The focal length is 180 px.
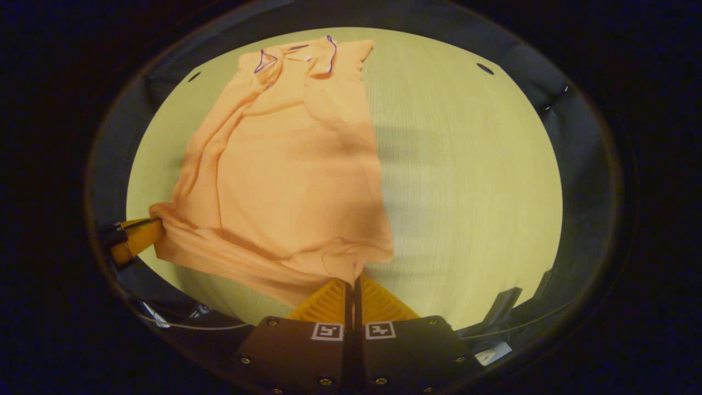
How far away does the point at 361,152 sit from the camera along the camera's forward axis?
17.5cm

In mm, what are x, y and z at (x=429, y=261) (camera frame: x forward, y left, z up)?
(169, -85, -74)

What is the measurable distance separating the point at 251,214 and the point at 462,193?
0.238 meters

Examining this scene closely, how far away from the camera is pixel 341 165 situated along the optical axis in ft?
0.568

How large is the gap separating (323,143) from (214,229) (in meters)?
0.173

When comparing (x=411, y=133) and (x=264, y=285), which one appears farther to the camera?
(x=411, y=133)

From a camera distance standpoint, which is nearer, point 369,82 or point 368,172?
point 368,172

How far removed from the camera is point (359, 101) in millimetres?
187

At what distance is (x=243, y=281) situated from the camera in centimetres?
16.6

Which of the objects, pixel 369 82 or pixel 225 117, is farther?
pixel 369 82

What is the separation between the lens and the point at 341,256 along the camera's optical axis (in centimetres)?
15.4

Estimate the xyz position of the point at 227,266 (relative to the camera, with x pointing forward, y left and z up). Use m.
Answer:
(0.161, 0.151, -0.089)

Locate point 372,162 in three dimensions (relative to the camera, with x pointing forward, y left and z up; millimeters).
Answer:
(175, -21, 46)

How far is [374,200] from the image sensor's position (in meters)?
0.171

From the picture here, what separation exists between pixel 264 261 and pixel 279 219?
5.5cm

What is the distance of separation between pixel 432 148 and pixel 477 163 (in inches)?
2.68

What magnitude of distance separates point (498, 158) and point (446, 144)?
9.8 cm

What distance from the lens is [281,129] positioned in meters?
0.180

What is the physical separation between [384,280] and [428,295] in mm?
63

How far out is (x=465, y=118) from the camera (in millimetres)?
190

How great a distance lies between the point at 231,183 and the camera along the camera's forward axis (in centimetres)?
16.9
